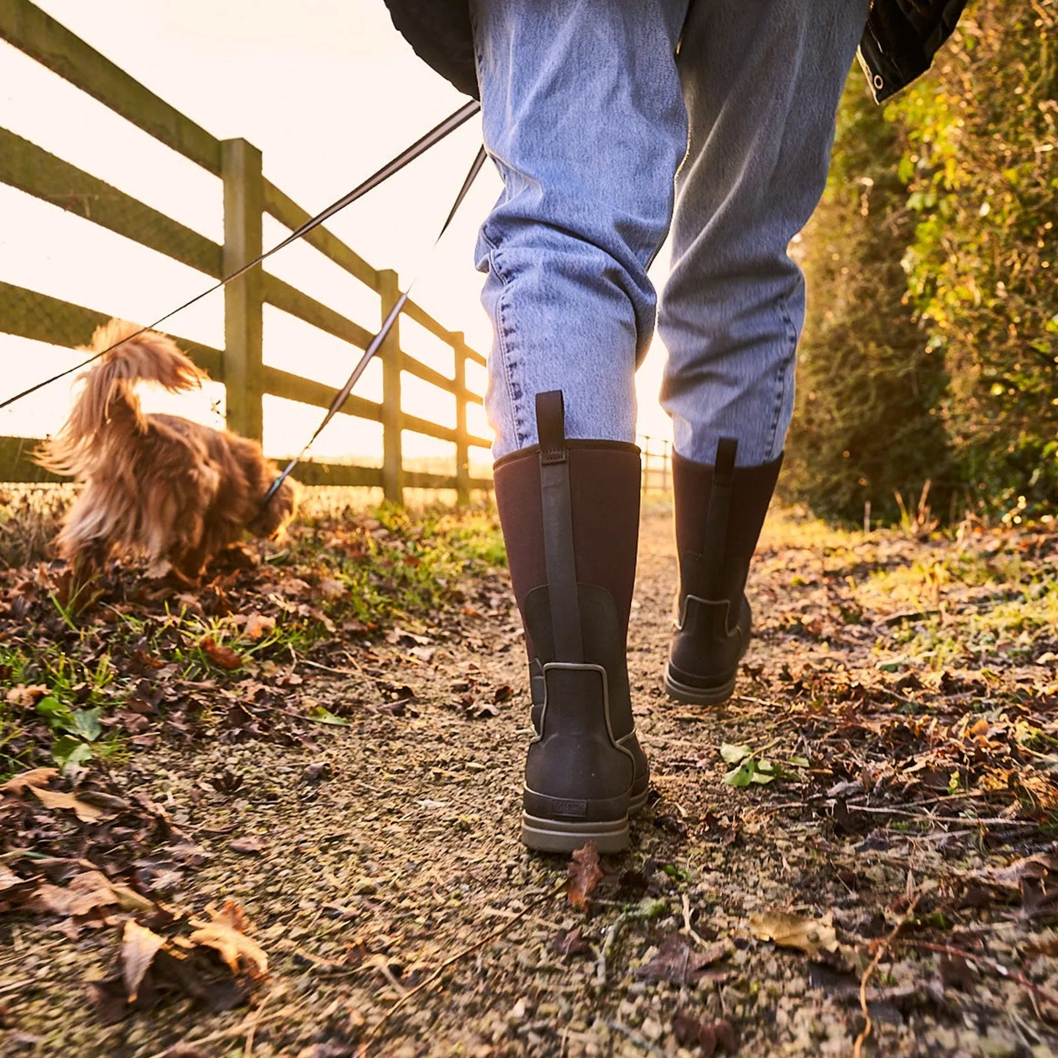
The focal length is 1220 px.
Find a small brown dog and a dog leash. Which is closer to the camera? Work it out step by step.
Small brown dog: pixel (156, 465), depth ≈ 226.9 cm
Dog leash: pixel (375, 341), depth ≈ 194.9 cm
Compare the depths: 194.9 < 226.9
Closer: dog leash
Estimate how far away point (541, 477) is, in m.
1.334
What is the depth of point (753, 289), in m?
1.591
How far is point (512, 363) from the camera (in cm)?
135.1
